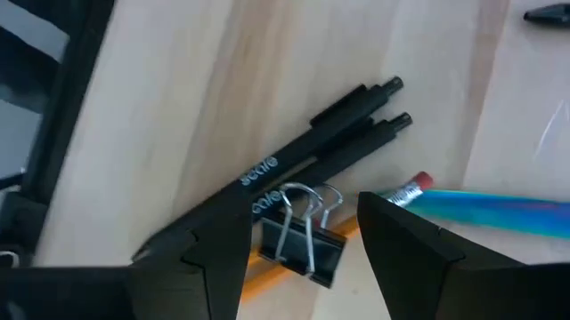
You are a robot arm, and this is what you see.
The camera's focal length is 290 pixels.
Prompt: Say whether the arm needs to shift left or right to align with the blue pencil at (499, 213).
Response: right

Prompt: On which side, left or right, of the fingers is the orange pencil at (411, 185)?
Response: right

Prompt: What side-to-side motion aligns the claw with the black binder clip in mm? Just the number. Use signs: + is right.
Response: -3

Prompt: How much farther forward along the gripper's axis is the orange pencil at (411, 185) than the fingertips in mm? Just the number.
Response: 12

